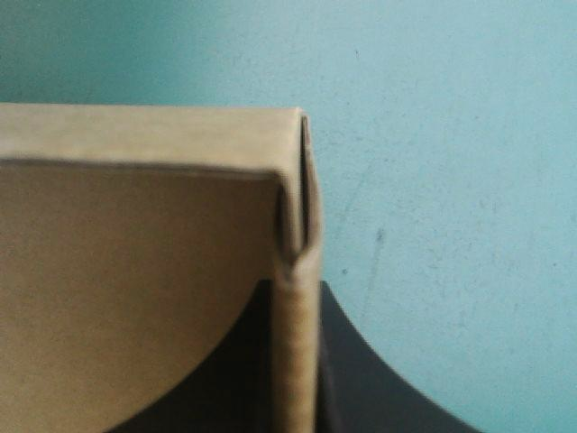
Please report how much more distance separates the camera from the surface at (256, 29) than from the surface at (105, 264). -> ~19.4 centimetres.
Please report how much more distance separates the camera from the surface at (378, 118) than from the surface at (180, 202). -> ~19.6 centimetres.
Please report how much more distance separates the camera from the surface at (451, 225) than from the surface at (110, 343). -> ~17.7 centimetres.
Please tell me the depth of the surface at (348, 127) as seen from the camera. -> ~34.3 centimetres.
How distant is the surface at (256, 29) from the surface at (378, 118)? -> ~11.7 centimetres.
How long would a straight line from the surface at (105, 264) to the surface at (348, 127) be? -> ~23.1 centimetres.
